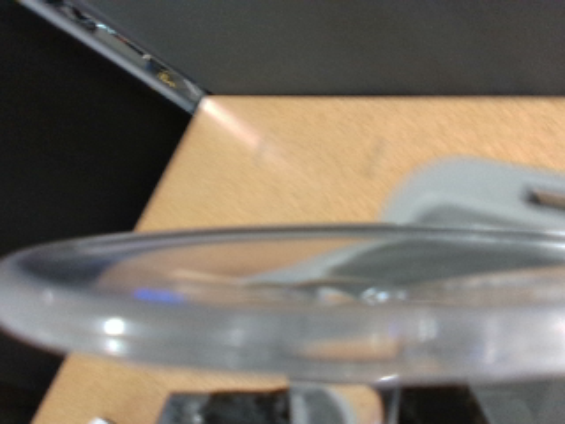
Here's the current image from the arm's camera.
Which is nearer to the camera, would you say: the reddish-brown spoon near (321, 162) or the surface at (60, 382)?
no reddish-brown spoon in this image
Where in the image do you see a wooden table, and how far from the camera (in m)?
(301, 151), 0.533m
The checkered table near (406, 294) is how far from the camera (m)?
checkered table not found
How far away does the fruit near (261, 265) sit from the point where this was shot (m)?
not in frame
